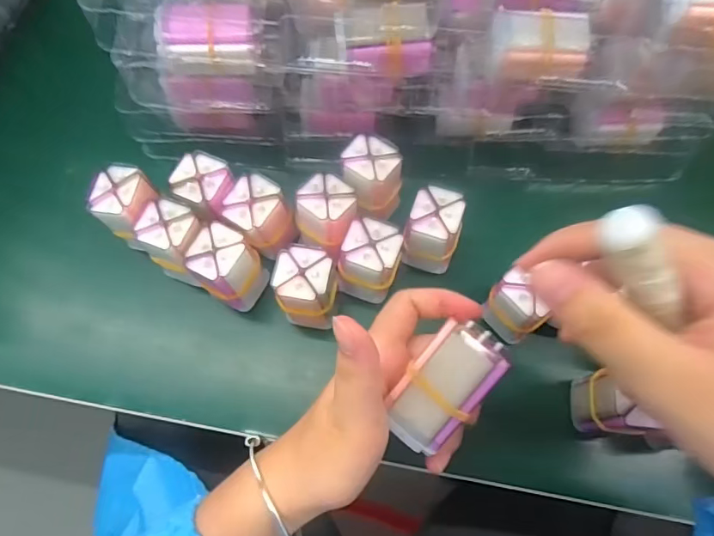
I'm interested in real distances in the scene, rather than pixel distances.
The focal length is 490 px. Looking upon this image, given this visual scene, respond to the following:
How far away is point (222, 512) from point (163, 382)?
11.8cm

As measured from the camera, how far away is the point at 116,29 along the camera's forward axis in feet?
0.989

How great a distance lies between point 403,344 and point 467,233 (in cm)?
18.7

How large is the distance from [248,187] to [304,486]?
0.180m

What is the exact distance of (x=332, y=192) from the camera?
12.07 inches

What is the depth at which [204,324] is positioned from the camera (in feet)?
1.082

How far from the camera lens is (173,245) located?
0.975ft

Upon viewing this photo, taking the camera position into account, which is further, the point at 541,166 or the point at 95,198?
the point at 541,166

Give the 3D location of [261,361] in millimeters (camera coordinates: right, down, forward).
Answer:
(-63, 62, 320)

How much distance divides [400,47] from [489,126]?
0.338ft

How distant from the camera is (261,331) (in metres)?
0.330

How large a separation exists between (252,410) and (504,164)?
0.258 metres

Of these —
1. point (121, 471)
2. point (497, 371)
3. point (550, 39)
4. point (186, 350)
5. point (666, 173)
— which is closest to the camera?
point (497, 371)

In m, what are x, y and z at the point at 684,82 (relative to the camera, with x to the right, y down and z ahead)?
(0.199, -0.112, 0.302)

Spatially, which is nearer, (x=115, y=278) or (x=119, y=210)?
(x=119, y=210)

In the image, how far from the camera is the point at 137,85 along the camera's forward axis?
32.7 centimetres

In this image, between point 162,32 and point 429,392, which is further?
point 162,32

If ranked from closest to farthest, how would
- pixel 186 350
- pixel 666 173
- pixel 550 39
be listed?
pixel 550 39 → pixel 186 350 → pixel 666 173

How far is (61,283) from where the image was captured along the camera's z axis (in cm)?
36.0

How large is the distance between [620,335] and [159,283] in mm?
290

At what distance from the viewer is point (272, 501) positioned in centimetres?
22.4

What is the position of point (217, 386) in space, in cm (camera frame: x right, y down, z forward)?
(-9.1, 7.8, 31.8)

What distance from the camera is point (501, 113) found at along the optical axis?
359mm
